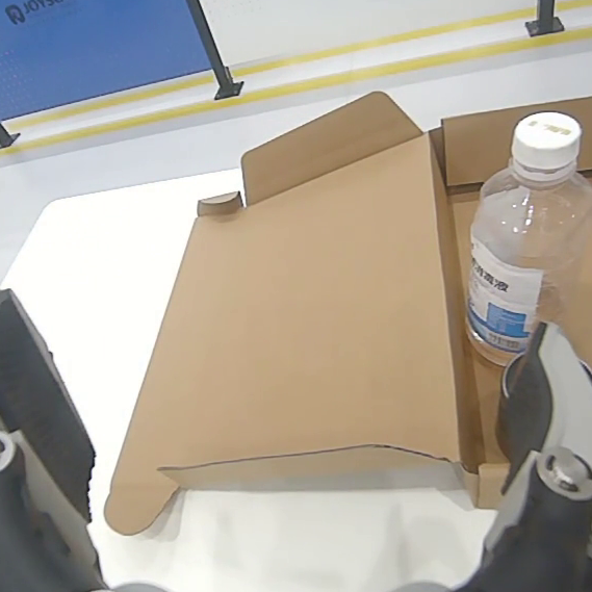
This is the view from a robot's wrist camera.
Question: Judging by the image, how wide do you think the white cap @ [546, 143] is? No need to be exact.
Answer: 3 cm

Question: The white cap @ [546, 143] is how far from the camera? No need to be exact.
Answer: 23 cm

